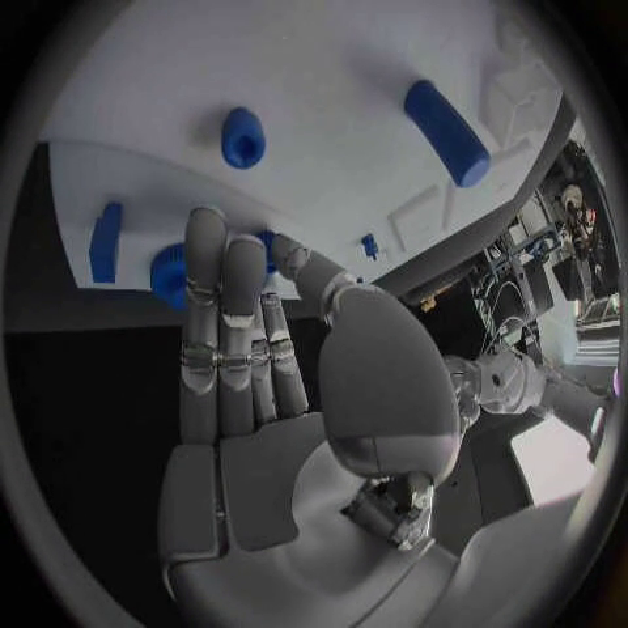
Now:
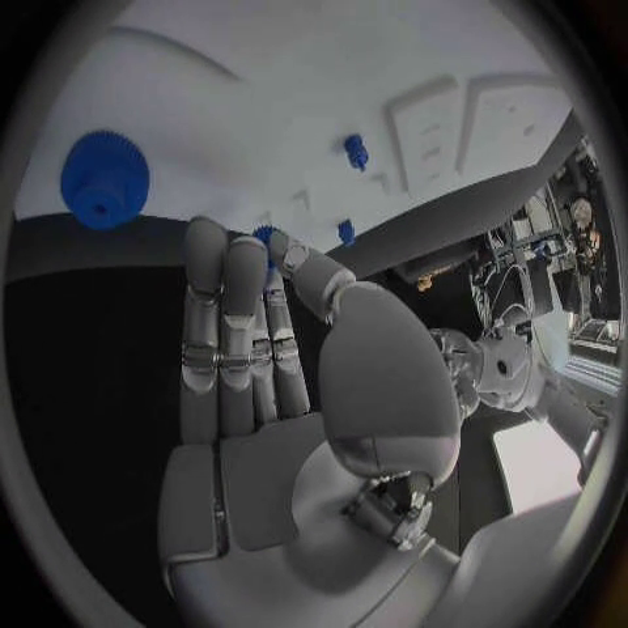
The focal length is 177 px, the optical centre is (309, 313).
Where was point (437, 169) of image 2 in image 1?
[428, 235]
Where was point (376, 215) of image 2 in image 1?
[382, 270]
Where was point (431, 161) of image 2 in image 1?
[422, 233]
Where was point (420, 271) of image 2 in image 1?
[423, 293]
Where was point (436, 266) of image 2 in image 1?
[438, 286]
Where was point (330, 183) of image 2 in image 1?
[349, 261]
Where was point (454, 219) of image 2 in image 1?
[447, 253]
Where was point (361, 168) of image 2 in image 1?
[374, 258]
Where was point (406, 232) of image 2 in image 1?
[406, 272]
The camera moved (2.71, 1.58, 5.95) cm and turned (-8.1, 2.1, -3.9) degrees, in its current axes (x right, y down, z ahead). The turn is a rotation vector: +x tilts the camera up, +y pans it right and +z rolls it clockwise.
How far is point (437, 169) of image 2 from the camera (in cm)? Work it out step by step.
In image 1: (428, 235)
Lens distortion: too large to triangulate
Depth: about 12.4 cm
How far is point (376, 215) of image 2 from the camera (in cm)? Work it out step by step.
In image 1: (382, 270)
Lens distortion: too large to triangulate
Depth: about 21.2 cm
